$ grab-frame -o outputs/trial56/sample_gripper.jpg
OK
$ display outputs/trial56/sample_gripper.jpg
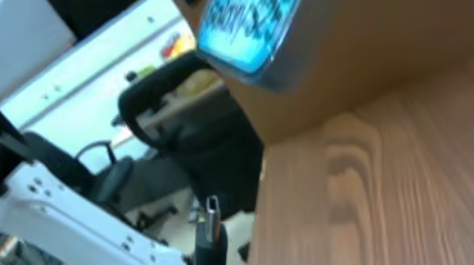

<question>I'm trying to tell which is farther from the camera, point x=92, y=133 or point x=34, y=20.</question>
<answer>point x=92, y=133</answer>
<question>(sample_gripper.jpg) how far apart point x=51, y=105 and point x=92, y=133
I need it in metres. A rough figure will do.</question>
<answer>0.4 m</answer>
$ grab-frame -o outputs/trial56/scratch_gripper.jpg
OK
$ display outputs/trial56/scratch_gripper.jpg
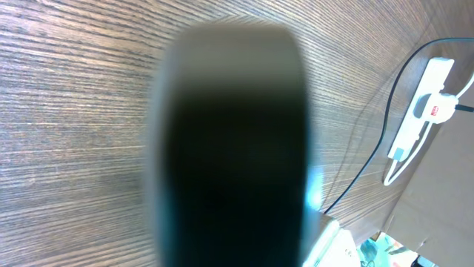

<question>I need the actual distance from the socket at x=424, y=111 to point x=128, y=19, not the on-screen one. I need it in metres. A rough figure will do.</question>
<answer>0.5 m</answer>
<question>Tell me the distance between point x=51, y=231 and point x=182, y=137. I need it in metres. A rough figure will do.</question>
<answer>0.1 m</answer>
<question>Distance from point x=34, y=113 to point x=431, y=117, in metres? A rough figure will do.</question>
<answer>0.5 m</answer>
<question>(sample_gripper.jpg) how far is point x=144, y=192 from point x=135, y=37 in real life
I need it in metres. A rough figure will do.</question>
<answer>1.1 m</answer>
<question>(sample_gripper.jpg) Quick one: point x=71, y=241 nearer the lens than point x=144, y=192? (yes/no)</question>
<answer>yes</answer>
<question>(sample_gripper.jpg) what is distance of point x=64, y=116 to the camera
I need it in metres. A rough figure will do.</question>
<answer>3.0 m</answer>
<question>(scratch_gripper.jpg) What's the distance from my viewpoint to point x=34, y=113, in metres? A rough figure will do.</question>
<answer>0.1 m</answer>
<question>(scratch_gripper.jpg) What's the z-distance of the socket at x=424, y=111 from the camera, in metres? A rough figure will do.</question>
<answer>0.4 m</answer>
